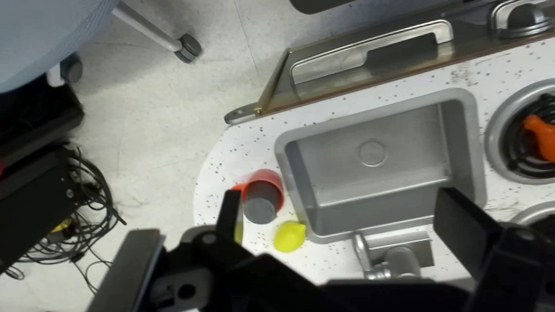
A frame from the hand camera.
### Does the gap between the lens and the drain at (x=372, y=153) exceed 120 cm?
No.

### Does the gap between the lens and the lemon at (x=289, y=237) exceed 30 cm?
Yes.

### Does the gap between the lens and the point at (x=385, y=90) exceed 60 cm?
No.

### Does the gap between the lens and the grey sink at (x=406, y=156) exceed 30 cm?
Yes.

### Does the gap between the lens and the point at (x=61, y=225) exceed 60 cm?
Yes.

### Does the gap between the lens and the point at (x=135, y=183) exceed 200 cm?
No.

